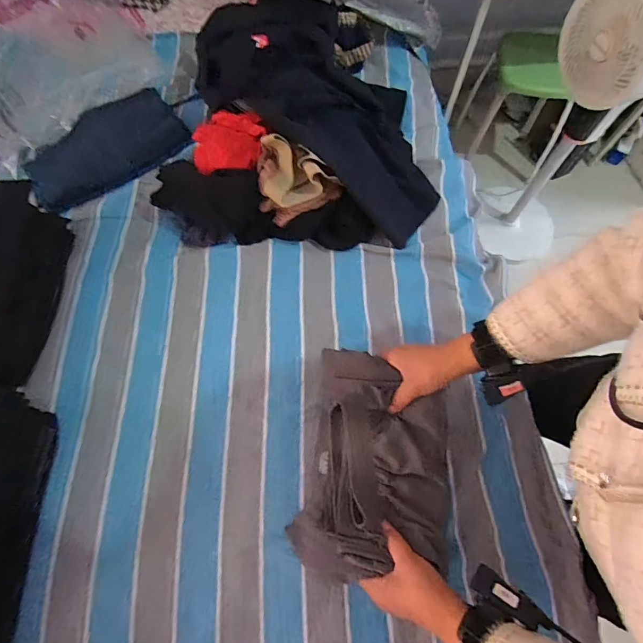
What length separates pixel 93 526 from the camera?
56.9 cm

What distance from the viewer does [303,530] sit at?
549 millimetres

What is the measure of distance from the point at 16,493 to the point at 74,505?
0.231 feet

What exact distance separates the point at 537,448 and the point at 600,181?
1.495 metres

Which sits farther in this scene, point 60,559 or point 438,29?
point 438,29

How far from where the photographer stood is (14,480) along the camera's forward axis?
0.541 meters

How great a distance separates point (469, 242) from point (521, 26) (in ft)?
4.390

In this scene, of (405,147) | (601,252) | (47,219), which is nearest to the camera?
(601,252)

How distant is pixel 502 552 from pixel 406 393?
25.2 cm

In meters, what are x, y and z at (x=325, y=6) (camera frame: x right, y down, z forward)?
(0.008, -0.621, 0.790)

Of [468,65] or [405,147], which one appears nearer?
[405,147]

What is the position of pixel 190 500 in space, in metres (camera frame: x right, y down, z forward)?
(-0.181, 0.248, 0.581)

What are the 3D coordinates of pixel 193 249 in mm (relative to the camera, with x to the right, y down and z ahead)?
(-218, -124, 699)

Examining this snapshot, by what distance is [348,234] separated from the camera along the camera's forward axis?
2.313ft

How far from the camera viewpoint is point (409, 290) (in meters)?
0.694

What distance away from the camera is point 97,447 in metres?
0.598

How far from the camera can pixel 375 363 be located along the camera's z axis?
569mm

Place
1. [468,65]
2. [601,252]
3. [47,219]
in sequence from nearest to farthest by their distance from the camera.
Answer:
[601,252]
[47,219]
[468,65]

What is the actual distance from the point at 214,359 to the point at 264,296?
0.442 feet

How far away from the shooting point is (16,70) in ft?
2.680

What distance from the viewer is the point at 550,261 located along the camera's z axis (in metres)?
1.506

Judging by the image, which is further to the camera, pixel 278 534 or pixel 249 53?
pixel 249 53

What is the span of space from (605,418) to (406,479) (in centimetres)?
26.6
